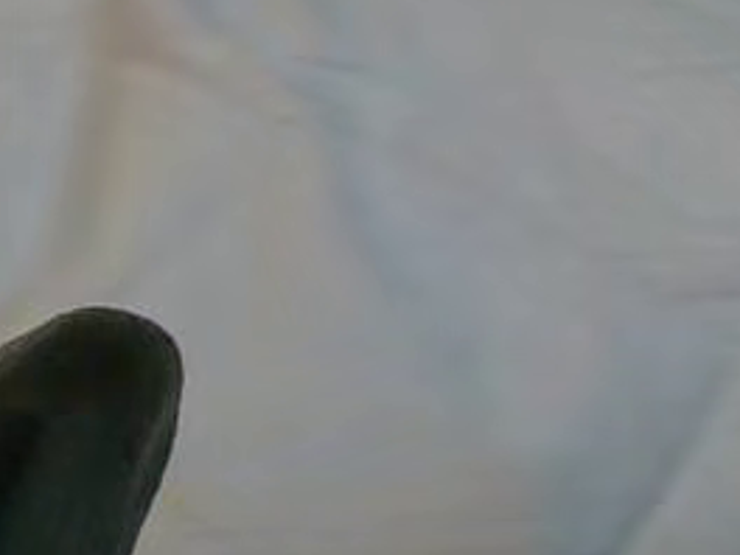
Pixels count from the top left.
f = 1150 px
**Camera-wise, point 461,533 or point 4,49, which is closer?
1. point 4,49 2. point 461,533**
2.

**Camera-wise, point 169,214 or point 267,466, which is closer?
1. point 169,214 2. point 267,466**
2.

**distance from camera to point 452,396?
1. 25.0 cm 2. 8.1 cm 3. 14.2 cm 4. 43.9 cm**
1.

